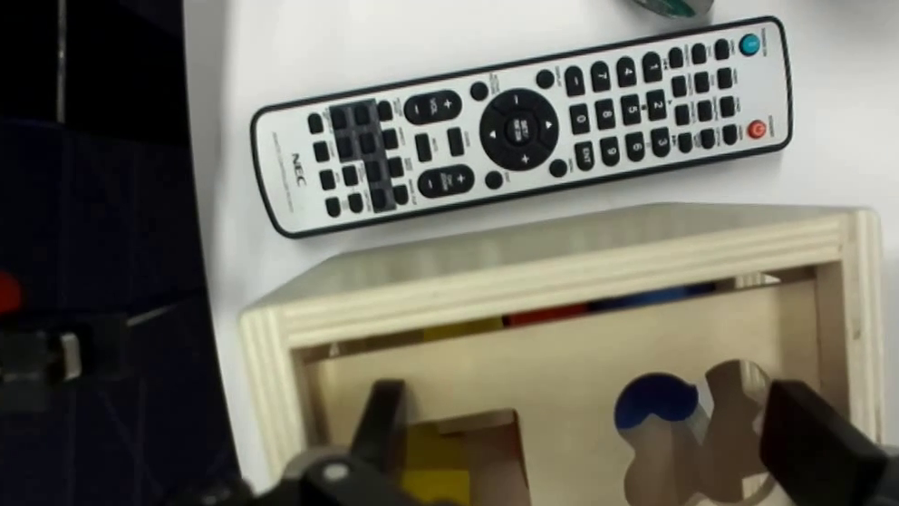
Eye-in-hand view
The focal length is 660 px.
1. the remote control how wide
4.7 centimetres
2. What's the real length of the remote control, longest dimension?
20.2 centimetres
